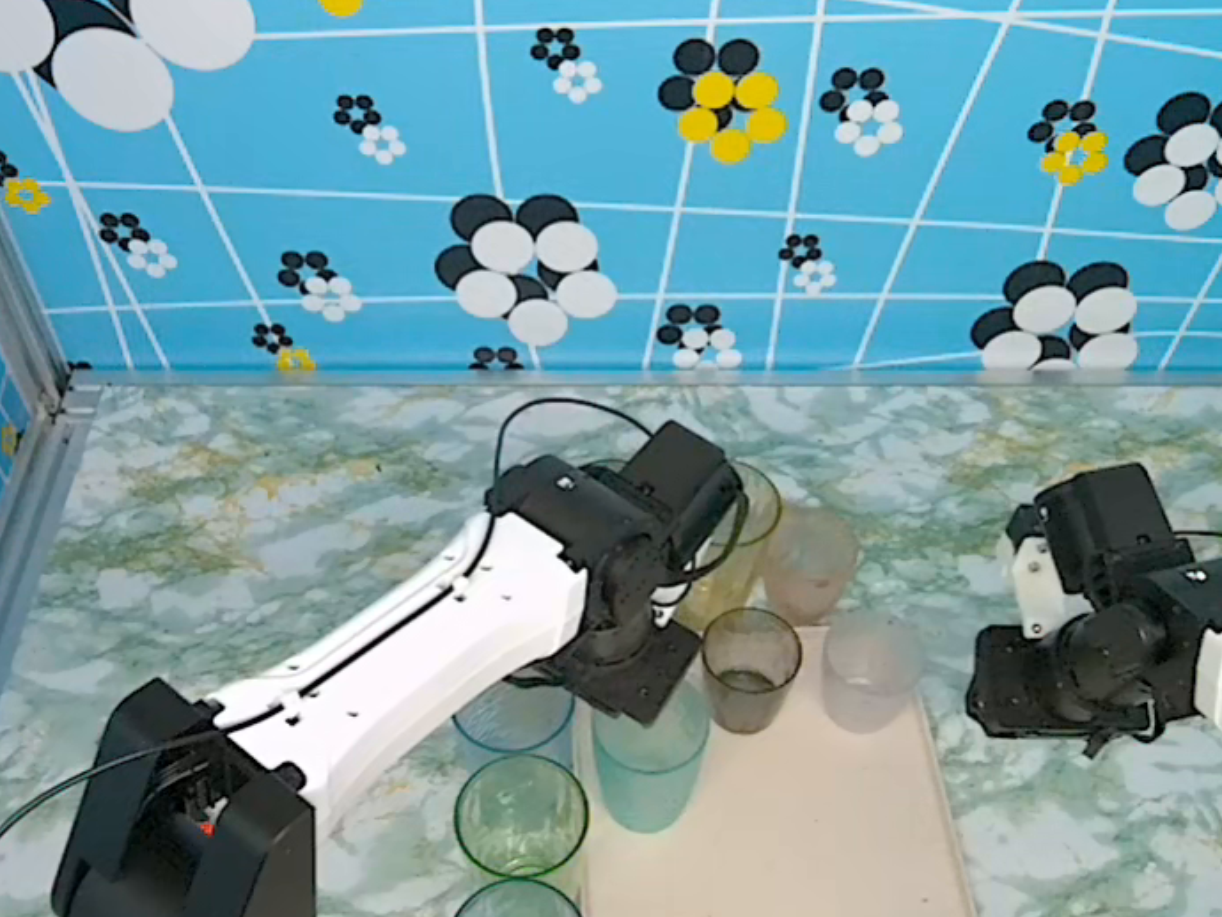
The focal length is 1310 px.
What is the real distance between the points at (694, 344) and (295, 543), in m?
0.421
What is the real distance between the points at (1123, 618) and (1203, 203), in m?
0.617
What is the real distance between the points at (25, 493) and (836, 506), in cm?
73.8
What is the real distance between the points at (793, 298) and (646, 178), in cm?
19.0
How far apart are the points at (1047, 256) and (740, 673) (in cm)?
48.1
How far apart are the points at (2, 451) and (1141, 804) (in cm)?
102.1
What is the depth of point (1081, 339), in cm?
124.4
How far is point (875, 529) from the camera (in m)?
1.119
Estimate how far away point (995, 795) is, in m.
0.965
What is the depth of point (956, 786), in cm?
96.8
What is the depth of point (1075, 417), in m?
1.199
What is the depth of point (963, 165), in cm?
109.6
